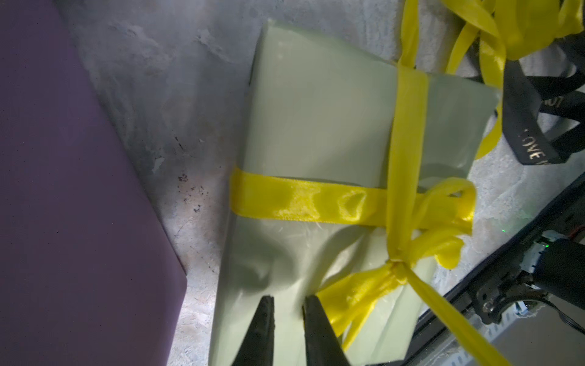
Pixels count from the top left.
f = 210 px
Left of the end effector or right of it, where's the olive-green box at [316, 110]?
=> Right.
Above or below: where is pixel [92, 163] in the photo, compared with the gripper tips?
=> Above.
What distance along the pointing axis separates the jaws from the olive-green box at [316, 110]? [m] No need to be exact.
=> Approximately 0.03 meters.
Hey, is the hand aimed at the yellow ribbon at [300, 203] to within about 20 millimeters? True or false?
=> False.
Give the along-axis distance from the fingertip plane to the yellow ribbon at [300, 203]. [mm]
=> Approximately 25 millimeters.
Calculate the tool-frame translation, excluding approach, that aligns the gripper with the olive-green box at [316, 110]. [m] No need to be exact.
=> Right by 0.01 meters, then up by 0.07 meters.
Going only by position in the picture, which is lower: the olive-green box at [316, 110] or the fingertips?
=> The fingertips.
